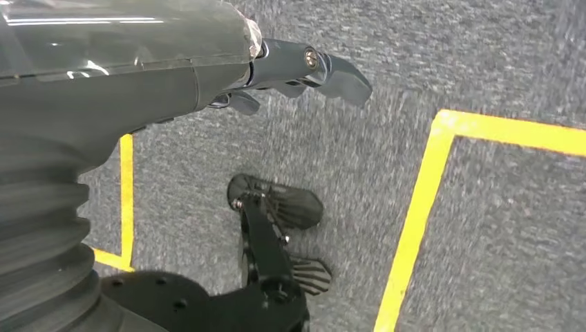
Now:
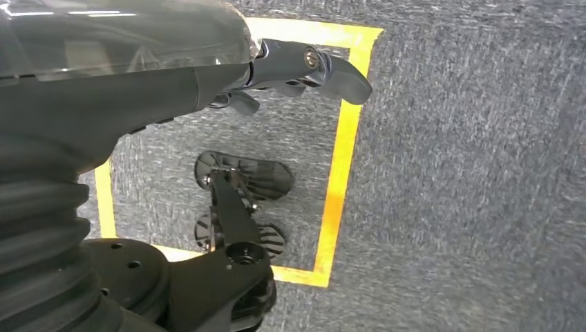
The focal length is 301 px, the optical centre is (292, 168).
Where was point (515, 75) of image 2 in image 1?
out of view
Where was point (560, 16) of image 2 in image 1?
out of view
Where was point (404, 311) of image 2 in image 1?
out of view
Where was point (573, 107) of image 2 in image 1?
out of view
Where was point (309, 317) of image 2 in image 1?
out of view
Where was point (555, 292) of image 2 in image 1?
out of view
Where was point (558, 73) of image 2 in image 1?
out of view
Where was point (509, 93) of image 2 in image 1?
out of view
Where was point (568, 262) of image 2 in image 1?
out of view
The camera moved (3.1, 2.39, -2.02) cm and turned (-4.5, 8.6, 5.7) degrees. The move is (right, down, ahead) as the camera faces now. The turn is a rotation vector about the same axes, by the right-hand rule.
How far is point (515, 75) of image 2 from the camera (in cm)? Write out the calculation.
Match in image 1: out of view, so can't triangulate
Depth by eye ≈ 55.0 cm
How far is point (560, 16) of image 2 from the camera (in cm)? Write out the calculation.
Match in image 1: out of view, so can't triangulate
Depth by eye ≈ 51.3 cm
